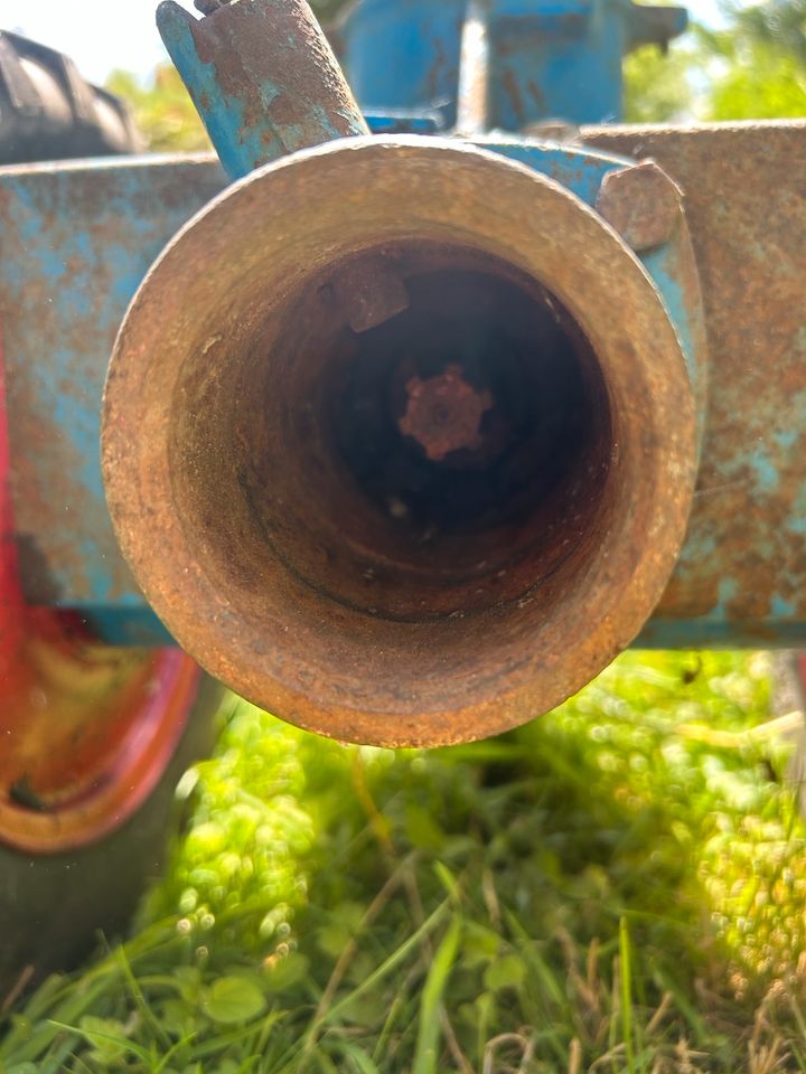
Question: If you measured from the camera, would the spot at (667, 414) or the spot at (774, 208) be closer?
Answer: The spot at (667, 414)

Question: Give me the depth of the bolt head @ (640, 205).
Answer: Roughly 40.4 centimeters

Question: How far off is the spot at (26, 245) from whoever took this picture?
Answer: Roughly 45.4 centimeters

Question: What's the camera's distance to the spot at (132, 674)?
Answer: Roughly 51.4 centimeters

